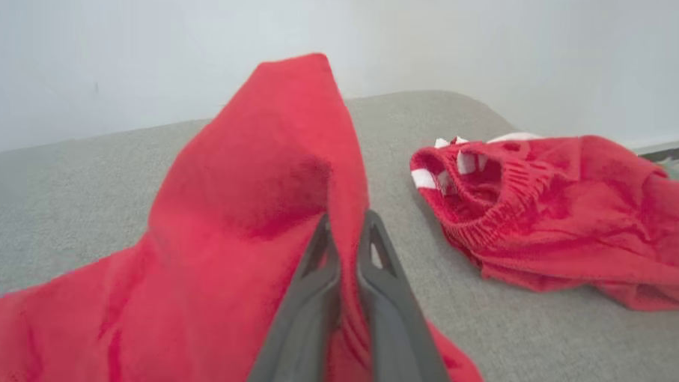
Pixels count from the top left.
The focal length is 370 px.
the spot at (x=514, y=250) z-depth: 7.8 in
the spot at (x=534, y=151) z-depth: 9.9 in
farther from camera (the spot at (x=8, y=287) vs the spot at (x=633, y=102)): The spot at (x=633, y=102)
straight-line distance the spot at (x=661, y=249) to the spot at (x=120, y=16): 24.7 in
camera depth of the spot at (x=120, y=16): 20.0 in
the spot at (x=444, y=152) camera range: 10.4 in
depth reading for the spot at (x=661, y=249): 8.0 in
